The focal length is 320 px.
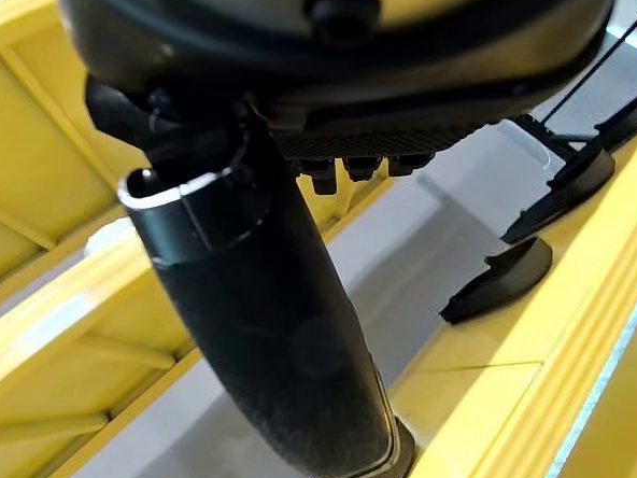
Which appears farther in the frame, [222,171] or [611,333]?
[611,333]

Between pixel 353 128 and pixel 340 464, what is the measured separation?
0.081 meters

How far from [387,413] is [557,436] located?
30.9 cm

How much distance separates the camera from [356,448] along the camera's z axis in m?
0.081

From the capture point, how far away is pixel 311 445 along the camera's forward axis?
76mm

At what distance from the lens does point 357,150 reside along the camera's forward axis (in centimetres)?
7.7

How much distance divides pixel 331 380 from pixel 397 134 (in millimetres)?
55

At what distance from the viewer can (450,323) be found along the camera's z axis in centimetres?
62.6

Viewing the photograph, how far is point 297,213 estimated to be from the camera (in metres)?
0.065

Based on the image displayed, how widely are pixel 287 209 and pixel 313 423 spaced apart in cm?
4.9

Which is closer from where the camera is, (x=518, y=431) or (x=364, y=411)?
(x=364, y=411)

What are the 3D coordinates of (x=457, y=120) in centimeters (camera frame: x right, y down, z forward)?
(2.6, -2.2, 6.0)

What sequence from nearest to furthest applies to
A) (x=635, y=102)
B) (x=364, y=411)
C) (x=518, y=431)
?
1. (x=364, y=411)
2. (x=518, y=431)
3. (x=635, y=102)

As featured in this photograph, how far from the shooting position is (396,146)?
0.075 m

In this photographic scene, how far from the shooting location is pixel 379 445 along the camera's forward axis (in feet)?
0.281

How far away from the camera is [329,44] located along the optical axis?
0.048 meters

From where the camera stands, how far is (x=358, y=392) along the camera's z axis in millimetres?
76

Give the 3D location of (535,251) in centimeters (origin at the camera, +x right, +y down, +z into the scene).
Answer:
(32.5, 1.8, 48.2)

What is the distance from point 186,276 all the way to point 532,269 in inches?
21.03

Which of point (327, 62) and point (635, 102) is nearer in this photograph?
point (327, 62)

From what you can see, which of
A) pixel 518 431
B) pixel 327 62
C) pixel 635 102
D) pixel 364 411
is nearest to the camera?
pixel 327 62

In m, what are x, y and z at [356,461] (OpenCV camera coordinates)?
(0.010, 0.058, 0.083)

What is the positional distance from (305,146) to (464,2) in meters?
0.040
